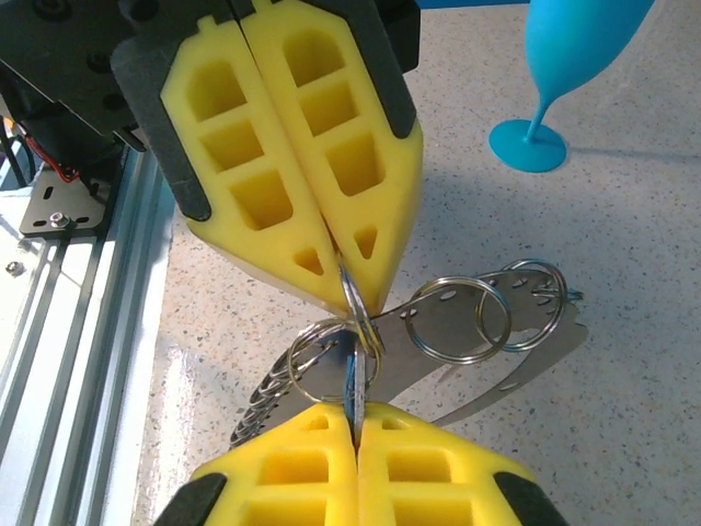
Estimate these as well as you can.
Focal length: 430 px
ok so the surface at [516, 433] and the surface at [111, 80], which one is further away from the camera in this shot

The surface at [516, 433].

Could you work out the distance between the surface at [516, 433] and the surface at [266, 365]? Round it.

17 centimeters.

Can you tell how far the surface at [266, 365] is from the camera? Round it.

30 centimeters.

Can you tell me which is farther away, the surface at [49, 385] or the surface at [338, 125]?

The surface at [49, 385].

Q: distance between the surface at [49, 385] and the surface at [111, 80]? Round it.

27 centimeters.

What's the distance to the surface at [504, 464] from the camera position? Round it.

7 centimeters.

